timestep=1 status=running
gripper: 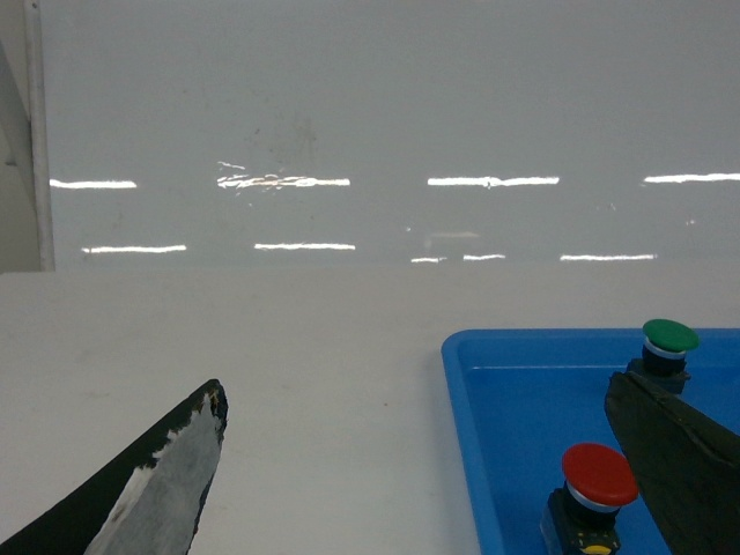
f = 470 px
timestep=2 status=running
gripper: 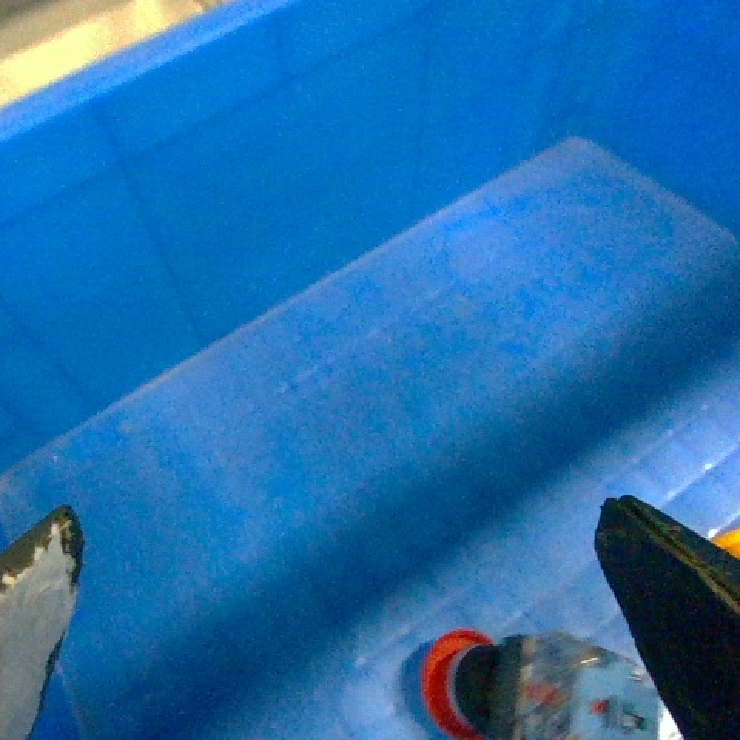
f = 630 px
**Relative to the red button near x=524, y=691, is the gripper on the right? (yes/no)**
No.

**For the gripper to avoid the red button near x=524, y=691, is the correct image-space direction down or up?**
Up.

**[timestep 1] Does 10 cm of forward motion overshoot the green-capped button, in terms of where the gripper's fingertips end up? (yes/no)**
No.

